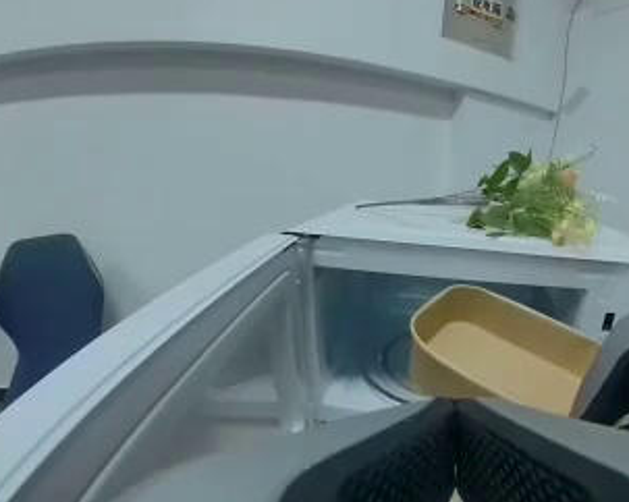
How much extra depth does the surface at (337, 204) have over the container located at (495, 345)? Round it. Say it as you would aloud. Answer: one hundred twenty-four centimetres
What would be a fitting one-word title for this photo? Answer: Microwave
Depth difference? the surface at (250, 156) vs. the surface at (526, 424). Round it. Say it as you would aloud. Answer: one hundred thirty-two centimetres
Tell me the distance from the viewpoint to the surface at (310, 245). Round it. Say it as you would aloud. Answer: thirty-two centimetres
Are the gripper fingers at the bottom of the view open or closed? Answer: The gripper looks closed, with its two fingers meeting.
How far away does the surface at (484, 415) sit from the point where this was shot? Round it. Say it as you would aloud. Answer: eight centimetres
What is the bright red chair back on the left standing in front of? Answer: A white wall, but it's dark blue.
